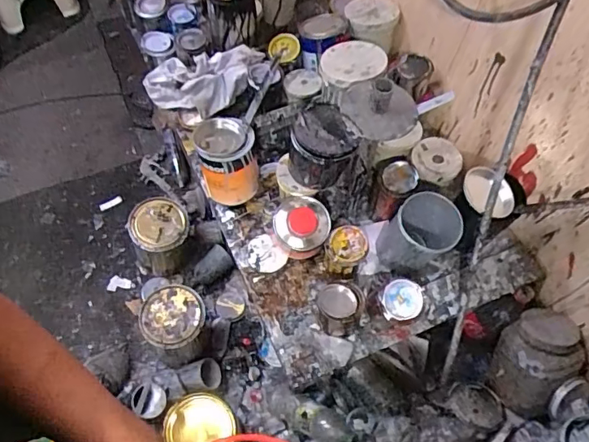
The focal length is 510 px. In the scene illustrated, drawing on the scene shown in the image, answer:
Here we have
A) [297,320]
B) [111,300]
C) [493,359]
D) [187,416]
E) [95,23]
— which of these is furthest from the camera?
[95,23]

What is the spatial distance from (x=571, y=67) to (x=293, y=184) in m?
0.467

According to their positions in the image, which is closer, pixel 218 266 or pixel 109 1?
pixel 218 266

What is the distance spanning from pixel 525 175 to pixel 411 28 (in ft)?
1.296

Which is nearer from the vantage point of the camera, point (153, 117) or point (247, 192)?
point (247, 192)

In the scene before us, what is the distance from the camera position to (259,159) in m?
1.070

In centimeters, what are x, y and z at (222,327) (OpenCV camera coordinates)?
(-21.0, 30.7, 147.6)

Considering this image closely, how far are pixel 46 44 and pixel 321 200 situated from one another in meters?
1.631

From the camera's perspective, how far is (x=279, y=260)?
960 millimetres

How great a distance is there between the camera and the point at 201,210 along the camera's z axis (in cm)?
167.4

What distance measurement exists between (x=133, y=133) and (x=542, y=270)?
1426 millimetres

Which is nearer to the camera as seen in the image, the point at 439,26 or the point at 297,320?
the point at 297,320

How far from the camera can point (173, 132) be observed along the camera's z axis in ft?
5.669

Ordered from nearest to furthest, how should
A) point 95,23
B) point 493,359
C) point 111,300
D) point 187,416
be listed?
1. point 493,359
2. point 187,416
3. point 111,300
4. point 95,23

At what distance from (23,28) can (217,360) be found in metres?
1.613

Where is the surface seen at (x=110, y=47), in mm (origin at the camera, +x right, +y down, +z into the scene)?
(-798, -754, 2179)

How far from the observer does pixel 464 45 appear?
3.263ft

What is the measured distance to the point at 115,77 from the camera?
6.474 ft

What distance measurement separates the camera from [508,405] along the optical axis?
3.360ft

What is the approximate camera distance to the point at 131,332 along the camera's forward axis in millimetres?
1435

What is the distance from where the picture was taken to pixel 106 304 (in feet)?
4.964

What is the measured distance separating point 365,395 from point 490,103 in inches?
26.10

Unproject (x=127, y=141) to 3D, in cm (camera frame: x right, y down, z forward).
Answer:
(-61.6, -29.3, 185.8)
